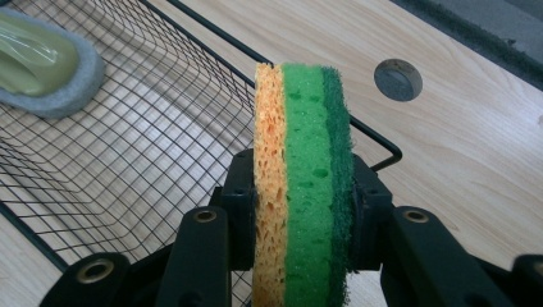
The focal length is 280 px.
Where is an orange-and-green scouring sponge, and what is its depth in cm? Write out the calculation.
Location: (302, 134)
Edge pixels: (256, 185), (351, 186)
Span in the image = sqrt((351 - 256)^2 + (186 - 185)^2) = 95 px
Actual span: about 2.6 cm
Depth = focal length * actual span / span in the image = 280 * 2.6 / 95 = 7.7 cm
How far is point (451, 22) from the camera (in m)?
1.041
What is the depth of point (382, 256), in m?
0.075
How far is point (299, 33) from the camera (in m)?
0.286
